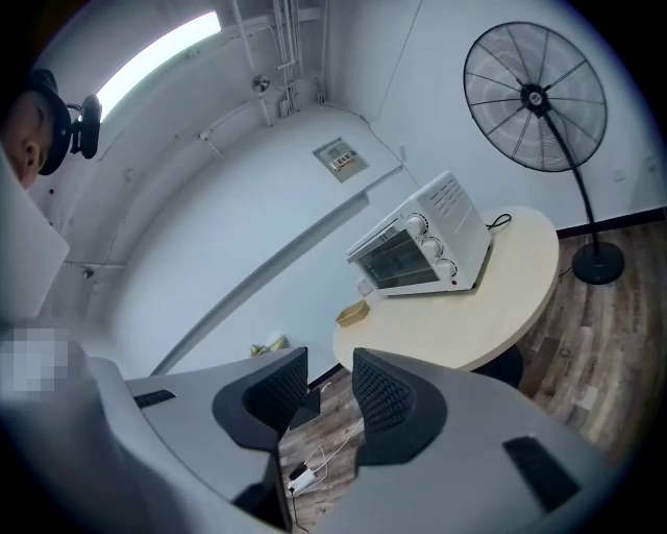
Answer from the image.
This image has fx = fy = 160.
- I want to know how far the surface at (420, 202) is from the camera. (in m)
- I'd estimate 0.286 metres.
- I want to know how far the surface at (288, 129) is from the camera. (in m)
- I'd estimate 1.586 metres.
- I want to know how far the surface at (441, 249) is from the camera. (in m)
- I'd estimate 0.301 metres.
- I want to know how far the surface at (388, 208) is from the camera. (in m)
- I'd estimate 1.661 metres.
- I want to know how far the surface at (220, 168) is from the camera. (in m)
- I'd estimate 1.503 metres.
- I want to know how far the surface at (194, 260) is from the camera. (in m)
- I'd estimate 1.443 metres.
